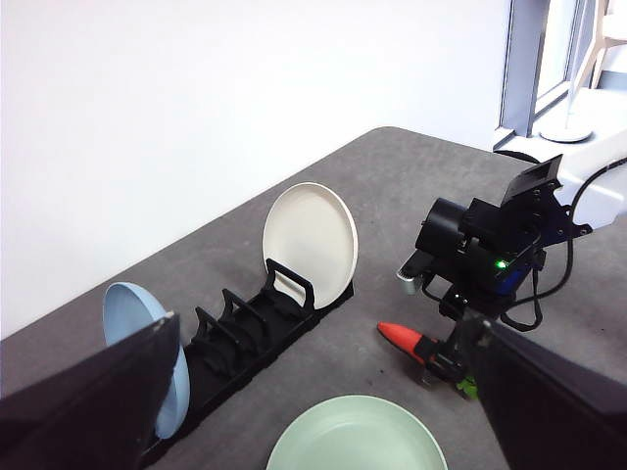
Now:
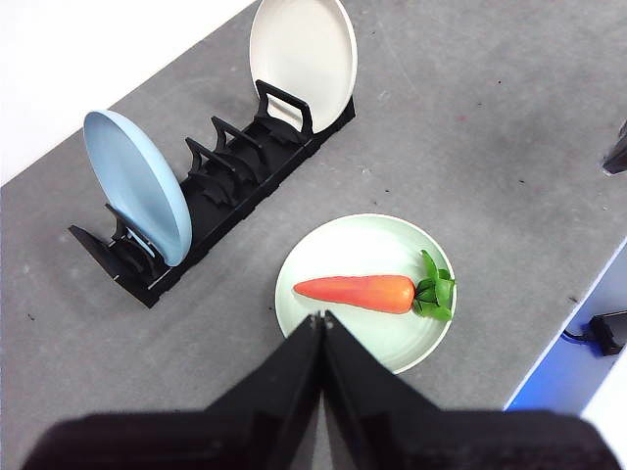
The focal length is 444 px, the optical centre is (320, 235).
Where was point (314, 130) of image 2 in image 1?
[316, 307]
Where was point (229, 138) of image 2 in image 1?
[235, 308]
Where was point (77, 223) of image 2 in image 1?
hidden
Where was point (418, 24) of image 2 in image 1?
[411, 219]
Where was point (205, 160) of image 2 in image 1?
[210, 327]
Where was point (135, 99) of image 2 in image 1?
[152, 263]
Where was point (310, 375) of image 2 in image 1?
on the gripper
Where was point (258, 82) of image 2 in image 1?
[268, 261]
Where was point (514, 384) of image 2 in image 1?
out of view
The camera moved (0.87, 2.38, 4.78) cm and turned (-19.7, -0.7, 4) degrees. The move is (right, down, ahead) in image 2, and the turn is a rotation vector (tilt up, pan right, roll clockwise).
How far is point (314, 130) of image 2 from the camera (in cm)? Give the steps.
Match in image 1: (316, 307)
Lens distortion: small
Without the rotation = (316, 307) rotated by (19.7, 0.7, -4) degrees = (321, 153)
Disparity in y = 153 - 130 = 23 px
Pixels from centre = 153 - 235 = -82 px
Depth = (focal length · move down - pixels from centre · move ahead) / disparity = (444 · 2.38 - (-82) · 4.78) / 23 = (1056.72 - (-391.96)) / 23 = 1448.68 / 23 = 63.0 cm
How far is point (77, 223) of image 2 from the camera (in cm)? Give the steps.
Match in image 1: hidden, so can't triangulate
Depth ≈ 67.0 cm
